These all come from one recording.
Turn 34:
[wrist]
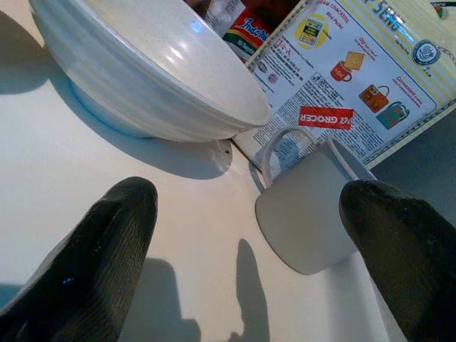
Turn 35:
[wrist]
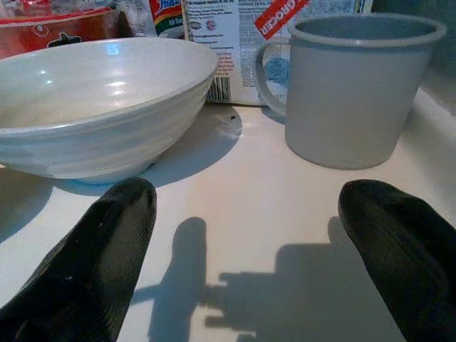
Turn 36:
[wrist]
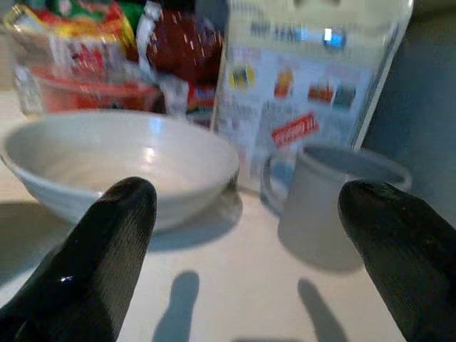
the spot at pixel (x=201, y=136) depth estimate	27.6cm
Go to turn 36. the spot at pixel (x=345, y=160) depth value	24.6cm
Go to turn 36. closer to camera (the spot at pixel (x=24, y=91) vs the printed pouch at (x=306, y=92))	the printed pouch at (x=306, y=92)
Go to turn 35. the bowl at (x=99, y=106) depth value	24.2cm
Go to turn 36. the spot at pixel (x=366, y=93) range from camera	23.5cm
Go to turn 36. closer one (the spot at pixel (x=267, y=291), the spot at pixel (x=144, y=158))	the spot at pixel (x=267, y=291)
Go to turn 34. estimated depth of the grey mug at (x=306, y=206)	19.8cm
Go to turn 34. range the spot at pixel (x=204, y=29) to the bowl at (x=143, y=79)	15.2cm
